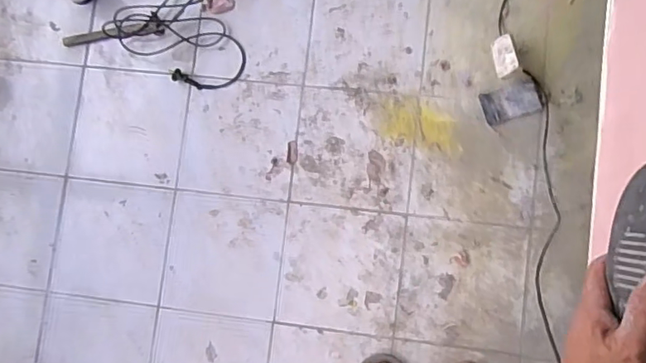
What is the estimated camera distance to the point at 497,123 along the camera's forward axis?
1341mm

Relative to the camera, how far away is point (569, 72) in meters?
1.319

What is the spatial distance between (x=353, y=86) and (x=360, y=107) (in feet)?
0.198

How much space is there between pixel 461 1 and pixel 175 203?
94.6cm

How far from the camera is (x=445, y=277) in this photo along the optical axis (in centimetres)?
134.6

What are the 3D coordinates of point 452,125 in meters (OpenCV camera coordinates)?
(0.337, -0.145, 1.364)

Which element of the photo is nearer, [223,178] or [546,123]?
[546,123]

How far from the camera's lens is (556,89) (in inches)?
52.05

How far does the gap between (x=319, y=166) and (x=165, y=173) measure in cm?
42.9

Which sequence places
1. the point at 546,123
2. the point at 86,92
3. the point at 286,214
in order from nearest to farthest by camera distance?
the point at 546,123 → the point at 286,214 → the point at 86,92

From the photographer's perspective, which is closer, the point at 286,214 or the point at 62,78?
the point at 286,214

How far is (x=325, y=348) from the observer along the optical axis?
1398 millimetres

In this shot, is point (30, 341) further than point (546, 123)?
Yes

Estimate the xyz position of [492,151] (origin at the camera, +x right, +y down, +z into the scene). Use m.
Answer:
(0.435, -0.077, 1.341)

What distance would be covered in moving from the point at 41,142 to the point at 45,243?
292 millimetres

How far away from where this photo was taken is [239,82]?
1477 millimetres

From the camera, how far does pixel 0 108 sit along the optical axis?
5.394ft

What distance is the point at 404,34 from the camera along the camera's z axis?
1.407m

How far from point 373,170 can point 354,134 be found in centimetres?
10.5

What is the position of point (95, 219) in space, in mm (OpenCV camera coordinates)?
(-627, 103, 1556)

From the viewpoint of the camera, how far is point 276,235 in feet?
4.717

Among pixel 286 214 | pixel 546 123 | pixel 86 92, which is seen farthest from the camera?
pixel 86 92

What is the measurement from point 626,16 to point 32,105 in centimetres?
156.6
